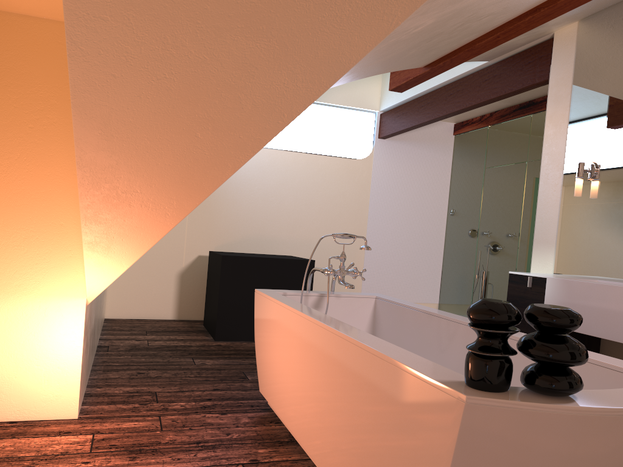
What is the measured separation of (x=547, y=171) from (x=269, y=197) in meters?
3.10

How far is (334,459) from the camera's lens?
6.33 feet

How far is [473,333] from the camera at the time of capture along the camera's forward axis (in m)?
2.31

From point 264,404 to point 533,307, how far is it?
7.10ft

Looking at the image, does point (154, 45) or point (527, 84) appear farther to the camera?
point (527, 84)

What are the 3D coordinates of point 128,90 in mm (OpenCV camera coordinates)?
(-486, -438, 1433)

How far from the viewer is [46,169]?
2.55m

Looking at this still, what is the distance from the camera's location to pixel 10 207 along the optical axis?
8.22 ft

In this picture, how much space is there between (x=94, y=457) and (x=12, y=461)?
1.01 ft

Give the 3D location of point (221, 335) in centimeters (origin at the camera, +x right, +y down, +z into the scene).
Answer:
(-80, 72, 479)

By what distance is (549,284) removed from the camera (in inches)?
118

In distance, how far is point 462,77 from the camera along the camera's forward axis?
4.91 metres

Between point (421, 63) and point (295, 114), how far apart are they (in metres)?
1.83

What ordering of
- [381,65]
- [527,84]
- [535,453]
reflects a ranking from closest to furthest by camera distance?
[535,453], [381,65], [527,84]

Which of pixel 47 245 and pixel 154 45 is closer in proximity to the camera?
pixel 154 45

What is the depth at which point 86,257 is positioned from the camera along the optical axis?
2254 mm

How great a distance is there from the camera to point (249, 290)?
4.83m

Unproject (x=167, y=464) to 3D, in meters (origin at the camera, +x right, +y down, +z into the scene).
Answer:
(-0.60, 0.87, 2.25)

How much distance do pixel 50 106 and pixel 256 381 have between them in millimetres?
2047

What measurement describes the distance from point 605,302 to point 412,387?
5.62 ft

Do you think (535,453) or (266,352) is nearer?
(535,453)

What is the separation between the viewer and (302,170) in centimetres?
610

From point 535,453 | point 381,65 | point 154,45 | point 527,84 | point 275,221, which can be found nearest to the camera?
point 535,453
